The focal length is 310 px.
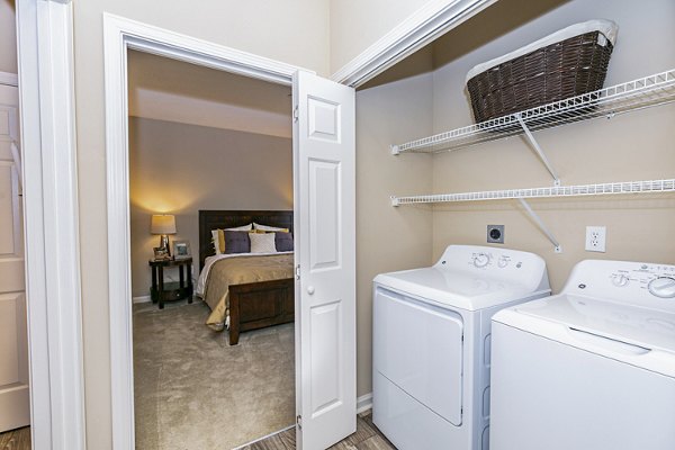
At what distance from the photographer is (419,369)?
143cm

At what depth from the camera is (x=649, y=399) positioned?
2.49 ft

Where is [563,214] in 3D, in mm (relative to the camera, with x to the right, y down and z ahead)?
(1109, -53, 1517)

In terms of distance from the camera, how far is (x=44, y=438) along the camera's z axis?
1.17m

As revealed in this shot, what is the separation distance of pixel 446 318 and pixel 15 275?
2384 millimetres

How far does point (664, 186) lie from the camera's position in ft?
3.22

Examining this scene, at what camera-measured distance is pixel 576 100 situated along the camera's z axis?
4.04 ft

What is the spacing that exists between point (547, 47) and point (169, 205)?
4.69m

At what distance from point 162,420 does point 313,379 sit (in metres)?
1.05

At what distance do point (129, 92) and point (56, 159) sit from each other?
7.93 feet

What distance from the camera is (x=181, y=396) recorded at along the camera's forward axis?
2111mm

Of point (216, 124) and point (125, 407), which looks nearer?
point (125, 407)

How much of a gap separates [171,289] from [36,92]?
3748 mm

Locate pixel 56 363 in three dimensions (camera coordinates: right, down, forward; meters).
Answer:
(-1.05, 0.52, 1.16)

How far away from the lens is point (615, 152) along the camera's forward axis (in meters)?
1.33

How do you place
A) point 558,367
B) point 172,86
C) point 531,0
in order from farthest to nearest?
point 172,86
point 531,0
point 558,367

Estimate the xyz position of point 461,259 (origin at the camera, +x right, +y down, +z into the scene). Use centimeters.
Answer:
(73, 20, 182)

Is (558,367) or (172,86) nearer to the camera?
(558,367)

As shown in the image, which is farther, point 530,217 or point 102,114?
point 530,217

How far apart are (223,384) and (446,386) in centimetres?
170

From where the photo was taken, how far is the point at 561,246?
152 centimetres

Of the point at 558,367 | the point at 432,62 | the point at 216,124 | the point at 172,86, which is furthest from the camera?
the point at 216,124

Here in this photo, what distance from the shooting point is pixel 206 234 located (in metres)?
4.79
